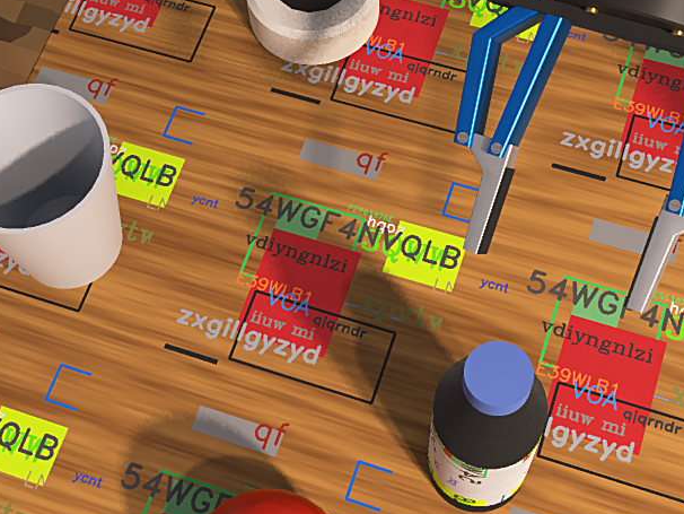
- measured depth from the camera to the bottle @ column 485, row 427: 21.8 inches
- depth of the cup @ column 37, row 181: 28.6 inches
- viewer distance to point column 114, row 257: 28.6 inches
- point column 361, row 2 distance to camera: 29.9 inches
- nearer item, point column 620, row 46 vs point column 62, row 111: Point column 62, row 111
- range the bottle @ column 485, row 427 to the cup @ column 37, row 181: 12.6 inches
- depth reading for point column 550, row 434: 26.7 inches
